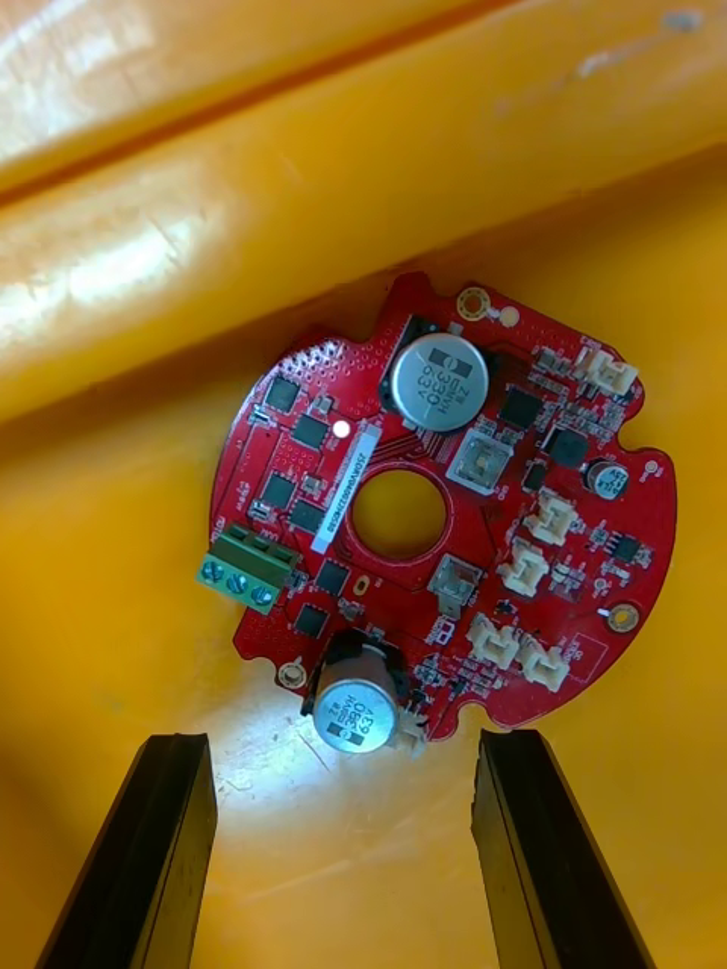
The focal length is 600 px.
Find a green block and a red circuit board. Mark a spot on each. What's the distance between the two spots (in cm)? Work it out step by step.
Green block: at (246, 567), depth ~ 11.0 cm
Red circuit board: at (438, 657), depth ~ 12.3 cm
Difference across the image ~ 4.3 cm
Depth difference = 12.3 - 11.0 = 1.3 cm
Total distance = sqrt(difference across the image**2 + depth difference**2) = sqrt(4.3**2 + 1.3**2) = 4.5 cm
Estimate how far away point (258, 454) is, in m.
0.114
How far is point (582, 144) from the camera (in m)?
0.108
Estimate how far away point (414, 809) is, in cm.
15.0
